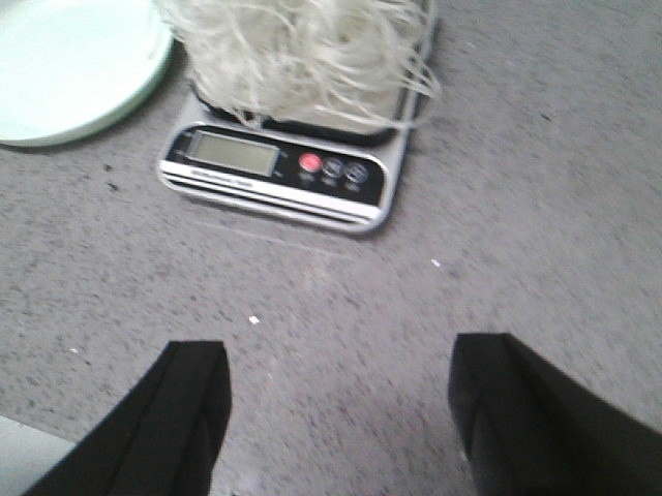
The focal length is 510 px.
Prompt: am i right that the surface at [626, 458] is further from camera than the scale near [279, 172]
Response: No

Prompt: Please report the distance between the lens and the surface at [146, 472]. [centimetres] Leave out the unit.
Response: 7.4

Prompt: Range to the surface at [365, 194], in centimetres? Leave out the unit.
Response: 30.5

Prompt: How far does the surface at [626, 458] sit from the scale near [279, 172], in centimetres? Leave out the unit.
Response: 26.7

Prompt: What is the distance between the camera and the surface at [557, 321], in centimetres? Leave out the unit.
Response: 28.6

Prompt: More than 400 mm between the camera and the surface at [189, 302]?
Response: No

